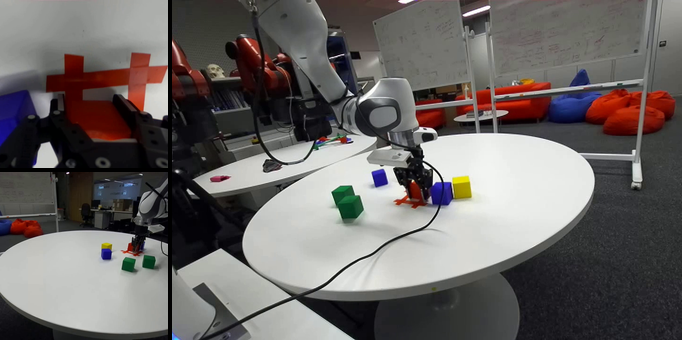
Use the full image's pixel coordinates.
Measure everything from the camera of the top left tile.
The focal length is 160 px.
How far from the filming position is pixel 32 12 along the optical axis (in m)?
0.130

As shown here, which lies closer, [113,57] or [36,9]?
[36,9]

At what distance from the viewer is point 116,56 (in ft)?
0.518

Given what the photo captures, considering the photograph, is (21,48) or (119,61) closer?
(21,48)

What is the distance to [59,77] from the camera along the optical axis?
0.509 feet

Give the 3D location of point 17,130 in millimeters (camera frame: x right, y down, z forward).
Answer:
(-42, 30, 97)

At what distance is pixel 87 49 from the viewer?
0.150 metres

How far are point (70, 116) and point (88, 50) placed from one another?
6.3cm

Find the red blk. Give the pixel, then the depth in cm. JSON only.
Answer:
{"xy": [102, 121], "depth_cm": 13.5}

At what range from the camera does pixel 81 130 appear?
9.6 cm

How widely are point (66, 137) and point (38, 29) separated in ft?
0.314

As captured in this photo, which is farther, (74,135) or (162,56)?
(162,56)

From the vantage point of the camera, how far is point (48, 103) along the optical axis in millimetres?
164

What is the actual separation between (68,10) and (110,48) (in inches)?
2.00

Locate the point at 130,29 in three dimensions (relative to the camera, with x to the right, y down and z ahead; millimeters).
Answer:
(41, -49, 151)

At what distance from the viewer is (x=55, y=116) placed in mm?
116

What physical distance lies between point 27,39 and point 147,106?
0.469 feet

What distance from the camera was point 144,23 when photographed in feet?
0.495
